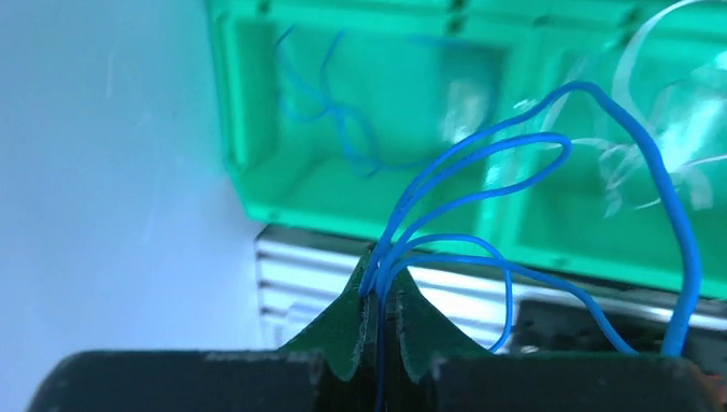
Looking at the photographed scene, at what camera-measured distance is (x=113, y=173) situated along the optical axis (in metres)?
0.226

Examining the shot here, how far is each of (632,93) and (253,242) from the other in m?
0.292

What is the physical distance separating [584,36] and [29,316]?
0.255 m

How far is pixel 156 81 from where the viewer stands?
0.242 metres

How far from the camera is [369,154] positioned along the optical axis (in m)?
0.318

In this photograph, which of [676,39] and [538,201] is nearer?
[676,39]

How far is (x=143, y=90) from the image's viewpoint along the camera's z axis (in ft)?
0.770

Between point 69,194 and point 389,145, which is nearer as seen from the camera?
point 69,194

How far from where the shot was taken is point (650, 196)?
28.2cm

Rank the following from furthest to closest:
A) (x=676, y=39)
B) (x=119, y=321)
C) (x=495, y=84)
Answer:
(x=495, y=84), (x=119, y=321), (x=676, y=39)

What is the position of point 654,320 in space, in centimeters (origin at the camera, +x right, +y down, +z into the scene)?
(20.9, 8.2, 32.1)

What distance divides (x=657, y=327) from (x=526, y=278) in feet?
0.320

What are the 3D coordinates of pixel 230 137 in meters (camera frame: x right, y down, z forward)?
(-0.083, -0.044, 0.298)

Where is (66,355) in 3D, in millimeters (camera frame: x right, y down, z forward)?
(-135, 68, 217)

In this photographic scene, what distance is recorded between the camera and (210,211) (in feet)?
1.027

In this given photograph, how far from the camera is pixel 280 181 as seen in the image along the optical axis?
0.297 metres

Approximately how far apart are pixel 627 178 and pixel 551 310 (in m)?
0.115

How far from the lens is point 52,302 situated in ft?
0.670

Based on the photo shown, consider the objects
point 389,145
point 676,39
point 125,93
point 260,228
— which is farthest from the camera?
point 260,228

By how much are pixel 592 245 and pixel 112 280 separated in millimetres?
247

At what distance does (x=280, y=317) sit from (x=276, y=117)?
189 mm

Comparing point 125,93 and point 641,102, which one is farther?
point 641,102

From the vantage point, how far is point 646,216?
26.7 cm
